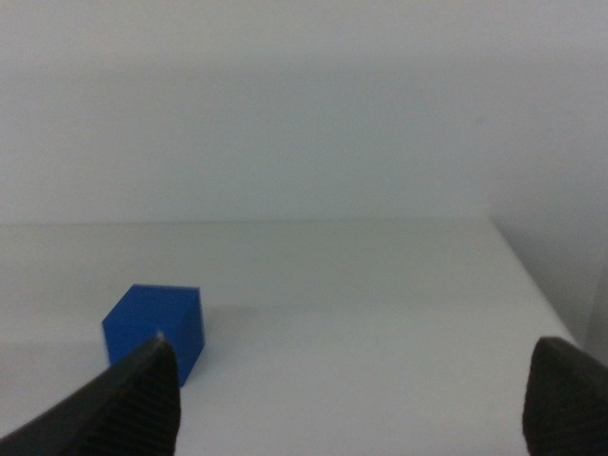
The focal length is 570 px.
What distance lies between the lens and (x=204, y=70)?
59.4cm

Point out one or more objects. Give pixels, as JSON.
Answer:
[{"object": "blue cube", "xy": [153, 331]}]

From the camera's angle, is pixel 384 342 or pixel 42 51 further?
pixel 42 51

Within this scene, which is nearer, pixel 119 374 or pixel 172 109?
pixel 119 374

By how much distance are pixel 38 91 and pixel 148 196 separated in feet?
0.502

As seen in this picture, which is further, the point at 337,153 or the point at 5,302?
the point at 337,153

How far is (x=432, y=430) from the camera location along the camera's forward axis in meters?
0.378

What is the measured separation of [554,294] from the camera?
0.709 m

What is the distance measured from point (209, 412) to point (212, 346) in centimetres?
7.6

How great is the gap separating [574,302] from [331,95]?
402 mm

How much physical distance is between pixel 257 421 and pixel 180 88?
36.5 centimetres

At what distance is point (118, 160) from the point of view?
2.088 feet

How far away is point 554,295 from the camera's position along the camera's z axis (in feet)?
2.329

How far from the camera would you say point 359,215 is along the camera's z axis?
0.664 m

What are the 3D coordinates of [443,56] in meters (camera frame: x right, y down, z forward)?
(0.144, -0.177, 0.587)

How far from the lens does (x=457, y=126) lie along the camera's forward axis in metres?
0.618

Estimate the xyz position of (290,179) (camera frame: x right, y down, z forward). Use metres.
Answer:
(-0.015, -0.055, 0.645)

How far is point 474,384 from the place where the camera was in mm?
420
